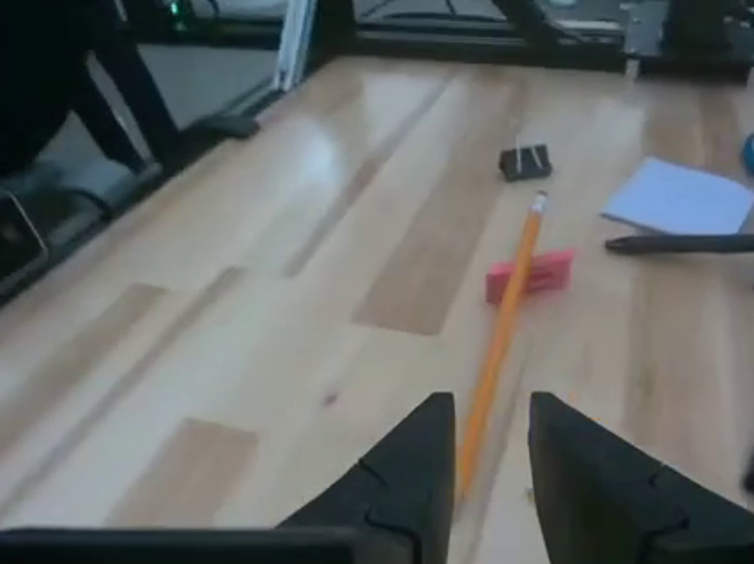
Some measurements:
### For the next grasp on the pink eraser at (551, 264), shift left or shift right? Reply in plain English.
The side of the gripper that the pink eraser at (551, 264) is on is the right.

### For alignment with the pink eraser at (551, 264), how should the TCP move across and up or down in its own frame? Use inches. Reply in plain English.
In the gripper's own frame, pointing the fingers straight at the pink eraser at (551, 264) calls for a shift of 1.8in right and 0.9in down.

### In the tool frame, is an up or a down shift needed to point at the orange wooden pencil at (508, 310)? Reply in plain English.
For pointing at the orange wooden pencil at (508, 310), the required vertical shift in the gripper's own frame is down.

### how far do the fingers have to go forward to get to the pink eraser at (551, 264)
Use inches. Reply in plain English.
Measured along the approach axis, the fingertips are short of the pink eraser at (551, 264) by 7.3in.

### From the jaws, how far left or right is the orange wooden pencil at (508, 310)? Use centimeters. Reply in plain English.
Measured left/right from the fingertips, the orange wooden pencil at (508, 310) sits 2.1cm right.

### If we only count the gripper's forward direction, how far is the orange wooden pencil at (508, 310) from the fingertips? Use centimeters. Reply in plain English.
The remaining forward travel before the fingers are even with the orange wooden pencil at (508, 310) is 14.8cm.

